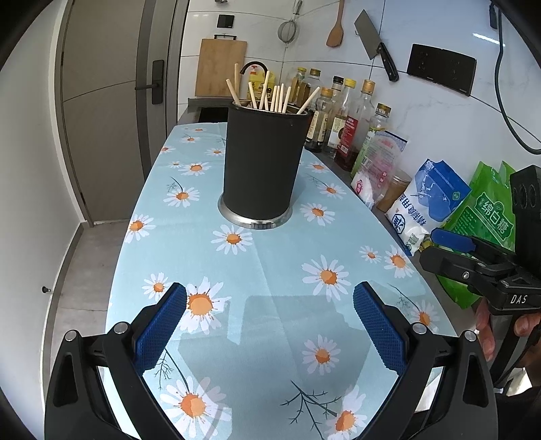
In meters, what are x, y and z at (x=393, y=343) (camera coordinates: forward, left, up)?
(0.065, -0.049, -0.048)

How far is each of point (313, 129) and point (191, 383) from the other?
0.624m

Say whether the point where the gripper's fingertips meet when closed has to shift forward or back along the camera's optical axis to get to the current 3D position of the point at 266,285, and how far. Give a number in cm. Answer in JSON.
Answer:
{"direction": "forward", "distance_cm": 10.0}

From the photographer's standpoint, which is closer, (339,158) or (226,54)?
(339,158)

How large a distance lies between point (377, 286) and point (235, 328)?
19.0cm

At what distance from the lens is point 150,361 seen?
0.061 m

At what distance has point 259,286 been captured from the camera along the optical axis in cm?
22.7

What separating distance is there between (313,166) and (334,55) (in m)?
0.480

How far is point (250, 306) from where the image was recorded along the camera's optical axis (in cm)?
20.7

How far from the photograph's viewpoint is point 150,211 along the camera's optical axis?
291mm

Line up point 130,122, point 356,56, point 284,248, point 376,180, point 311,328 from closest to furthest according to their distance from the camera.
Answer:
point 311,328 → point 284,248 → point 376,180 → point 356,56 → point 130,122

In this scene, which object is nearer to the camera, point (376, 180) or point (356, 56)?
point (376, 180)

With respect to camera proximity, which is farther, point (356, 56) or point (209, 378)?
point (356, 56)

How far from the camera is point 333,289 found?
238 millimetres

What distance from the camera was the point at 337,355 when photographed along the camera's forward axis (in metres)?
0.174

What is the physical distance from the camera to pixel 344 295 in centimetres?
23.2

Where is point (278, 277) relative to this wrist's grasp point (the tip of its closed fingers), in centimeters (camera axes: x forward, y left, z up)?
(11.0, -0.8, -2.5)

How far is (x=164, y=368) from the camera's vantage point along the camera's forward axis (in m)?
0.138

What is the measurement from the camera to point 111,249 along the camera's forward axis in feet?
3.939

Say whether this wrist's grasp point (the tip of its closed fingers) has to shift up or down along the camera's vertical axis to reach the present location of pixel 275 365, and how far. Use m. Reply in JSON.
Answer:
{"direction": "down", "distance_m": 0.092}

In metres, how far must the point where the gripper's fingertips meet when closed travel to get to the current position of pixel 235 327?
0.092

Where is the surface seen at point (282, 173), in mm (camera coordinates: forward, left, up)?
(261, -14, 68)

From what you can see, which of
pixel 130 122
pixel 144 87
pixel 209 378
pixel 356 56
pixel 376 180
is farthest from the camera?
pixel 130 122

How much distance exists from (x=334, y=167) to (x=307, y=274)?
378mm

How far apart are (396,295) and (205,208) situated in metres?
0.310

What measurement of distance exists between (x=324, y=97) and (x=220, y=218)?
460 millimetres

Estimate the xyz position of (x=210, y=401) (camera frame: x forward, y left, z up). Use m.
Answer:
(0.125, 0.052, -0.148)
